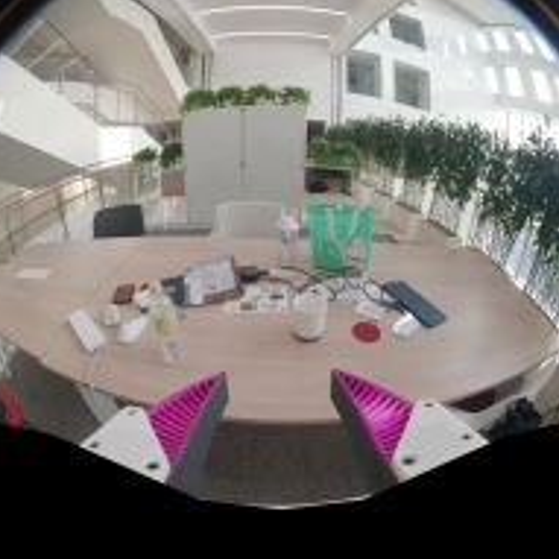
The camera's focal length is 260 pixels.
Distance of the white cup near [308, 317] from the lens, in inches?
25.5in.

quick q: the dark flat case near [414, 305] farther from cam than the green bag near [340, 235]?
no

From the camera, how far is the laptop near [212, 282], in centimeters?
Estimated at 90.3cm.

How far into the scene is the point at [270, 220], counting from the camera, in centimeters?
It's roughly 139.4cm from the lens.

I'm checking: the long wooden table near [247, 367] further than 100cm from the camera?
no

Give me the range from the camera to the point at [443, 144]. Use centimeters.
Depth: 252.5cm.

